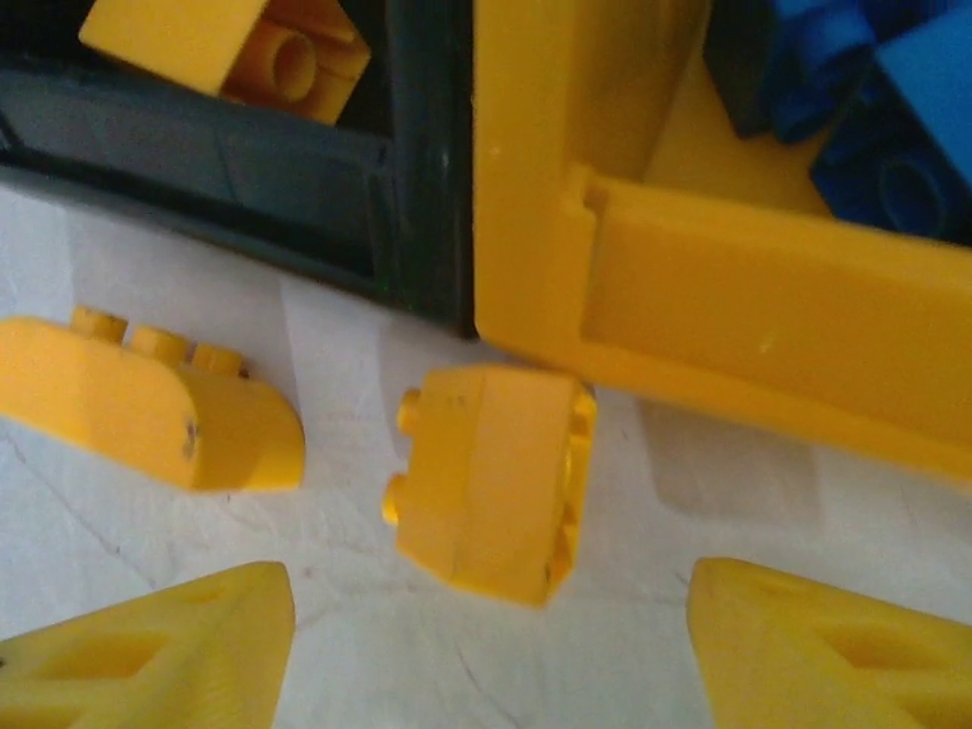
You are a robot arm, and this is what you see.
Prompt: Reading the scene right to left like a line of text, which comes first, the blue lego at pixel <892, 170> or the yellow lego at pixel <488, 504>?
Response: the blue lego

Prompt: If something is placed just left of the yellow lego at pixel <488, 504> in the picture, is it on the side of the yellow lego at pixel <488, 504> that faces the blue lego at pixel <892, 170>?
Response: no

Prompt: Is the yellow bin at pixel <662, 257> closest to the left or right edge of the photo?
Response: right

